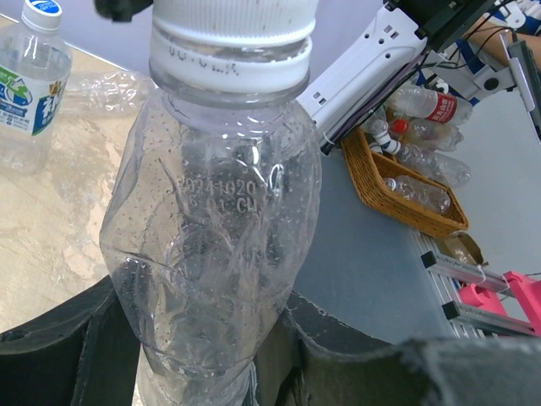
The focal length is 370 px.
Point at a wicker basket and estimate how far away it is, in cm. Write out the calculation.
Pixel: (371, 167)
Endpoints: (345, 156), (459, 230)
Size in pixels = √((459 - 345)² + (230 - 156)²) = 136 px
Actual size ≈ 30.4 cm
Distance from the camera = focal length · actual size / size in pixels = 370 · 30.4 / 136 = 82.7 cm
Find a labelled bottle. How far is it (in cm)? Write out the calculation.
Pixel: (416, 101)
Endpoints: (426, 118), (432, 90)
Size in pixels = √((432 - 426)² + (118 - 90)²) = 29 px
Actual size ≈ 6.3 cm
Distance from the camera = focal length · actual size / size in pixels = 370 · 6.3 / 29 = 80.4 cm
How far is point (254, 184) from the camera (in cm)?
8.1
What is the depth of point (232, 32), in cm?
6.7
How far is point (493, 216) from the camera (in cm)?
247.5
